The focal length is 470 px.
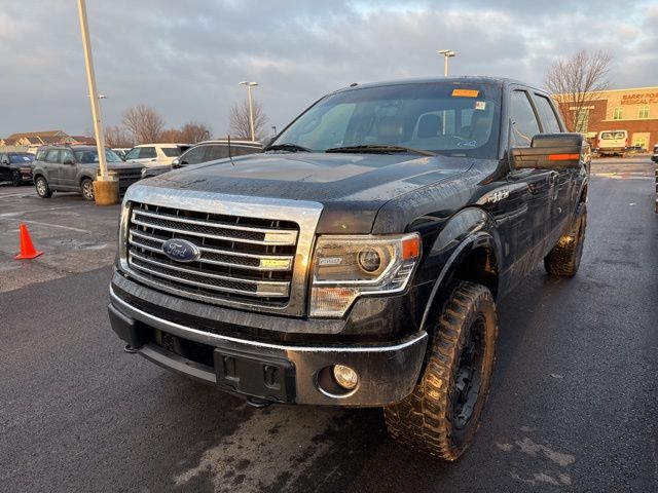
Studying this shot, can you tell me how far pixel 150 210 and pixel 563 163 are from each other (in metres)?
2.35

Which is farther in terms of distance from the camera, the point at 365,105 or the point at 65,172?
the point at 65,172

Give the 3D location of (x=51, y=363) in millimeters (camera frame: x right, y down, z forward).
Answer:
(-2122, 893, 3621)

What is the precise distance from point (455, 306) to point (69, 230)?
9456 millimetres

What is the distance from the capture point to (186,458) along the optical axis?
97.7 inches

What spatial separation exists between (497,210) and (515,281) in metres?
0.85

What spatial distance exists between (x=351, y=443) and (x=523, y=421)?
3.40ft

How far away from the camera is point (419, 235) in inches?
79.4

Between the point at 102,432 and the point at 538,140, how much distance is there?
10.1 feet

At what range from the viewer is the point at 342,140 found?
11.1 ft

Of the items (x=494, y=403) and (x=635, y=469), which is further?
(x=494, y=403)

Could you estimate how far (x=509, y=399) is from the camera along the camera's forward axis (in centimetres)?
302

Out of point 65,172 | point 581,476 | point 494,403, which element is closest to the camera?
point 581,476

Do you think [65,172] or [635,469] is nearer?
[635,469]

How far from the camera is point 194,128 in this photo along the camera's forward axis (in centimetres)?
6197

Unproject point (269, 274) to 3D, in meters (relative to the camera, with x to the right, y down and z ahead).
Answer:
(-0.25, 0.12, 2.00)

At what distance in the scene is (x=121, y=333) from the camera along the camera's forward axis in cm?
256

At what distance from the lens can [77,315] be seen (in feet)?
15.3

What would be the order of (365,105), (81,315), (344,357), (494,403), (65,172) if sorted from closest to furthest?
(344,357) → (494,403) → (365,105) → (81,315) → (65,172)

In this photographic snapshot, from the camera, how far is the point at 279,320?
1.97 meters

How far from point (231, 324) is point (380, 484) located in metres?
1.07

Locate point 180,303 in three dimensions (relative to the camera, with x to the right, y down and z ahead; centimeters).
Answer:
(-70, 27, 224)

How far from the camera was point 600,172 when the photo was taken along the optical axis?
75.3 feet
